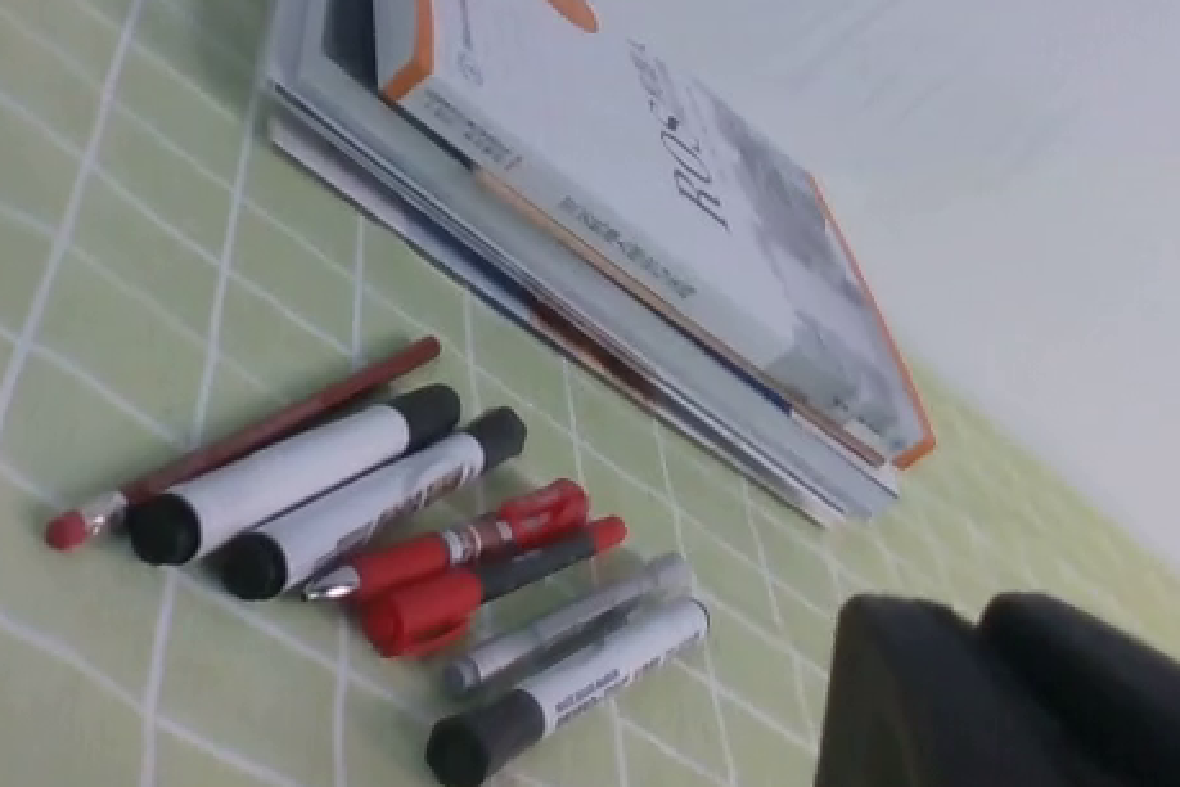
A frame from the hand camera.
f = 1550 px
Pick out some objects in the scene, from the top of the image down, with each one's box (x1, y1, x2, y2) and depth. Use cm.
1. dark red pencil: [46, 337, 440, 550], 31.3 cm
2. red pen: [303, 478, 589, 602], 43.2 cm
3. red pen: [360, 517, 627, 658], 36.7 cm
4. silver pen: [442, 553, 692, 697], 43.7 cm

